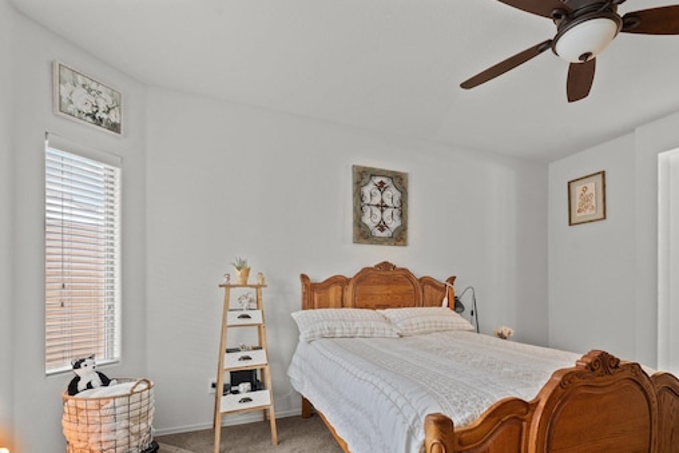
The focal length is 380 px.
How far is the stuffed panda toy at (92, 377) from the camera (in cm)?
232.0
